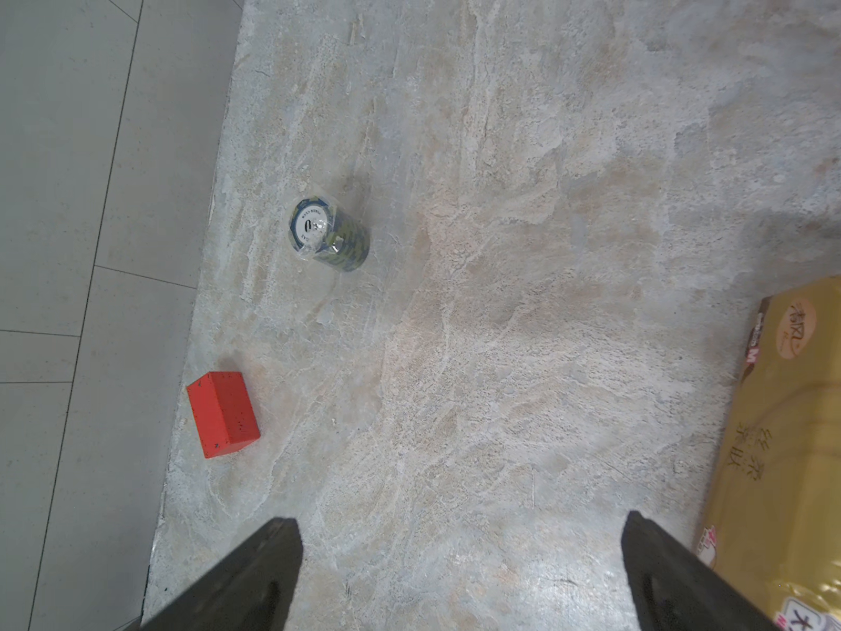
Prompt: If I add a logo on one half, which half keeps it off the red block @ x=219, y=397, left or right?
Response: Right.

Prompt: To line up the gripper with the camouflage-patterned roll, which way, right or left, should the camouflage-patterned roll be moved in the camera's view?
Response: Right.

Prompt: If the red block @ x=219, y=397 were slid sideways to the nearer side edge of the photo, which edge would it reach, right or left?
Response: Left.

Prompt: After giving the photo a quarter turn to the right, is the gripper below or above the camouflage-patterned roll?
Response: Below.

